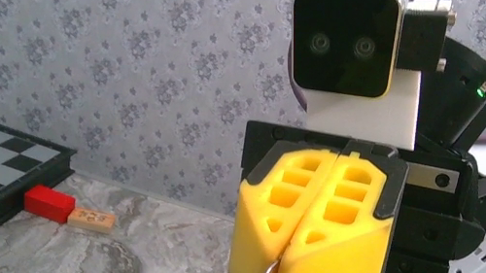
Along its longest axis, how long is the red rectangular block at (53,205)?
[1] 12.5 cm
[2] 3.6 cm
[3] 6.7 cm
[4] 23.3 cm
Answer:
[3]
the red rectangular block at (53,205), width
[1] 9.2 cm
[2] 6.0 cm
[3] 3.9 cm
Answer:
[3]
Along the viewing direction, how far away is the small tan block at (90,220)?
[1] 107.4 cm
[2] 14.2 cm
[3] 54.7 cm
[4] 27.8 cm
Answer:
[3]
